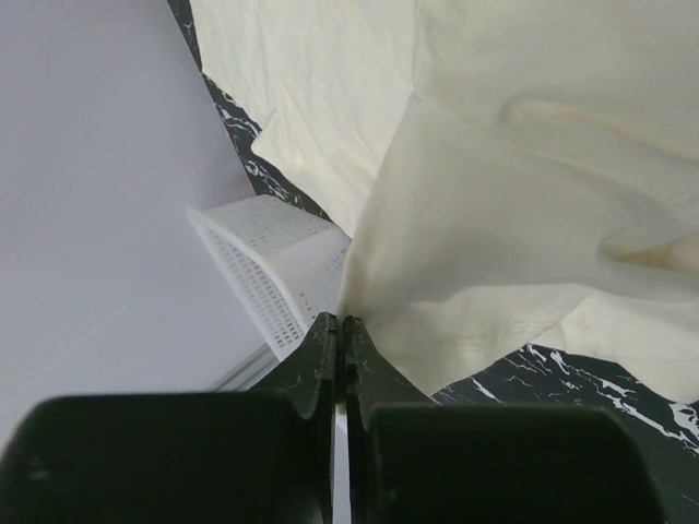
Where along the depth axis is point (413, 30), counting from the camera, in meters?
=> 0.228
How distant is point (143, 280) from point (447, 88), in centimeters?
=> 50.1
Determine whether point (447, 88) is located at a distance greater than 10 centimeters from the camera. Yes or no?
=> Yes
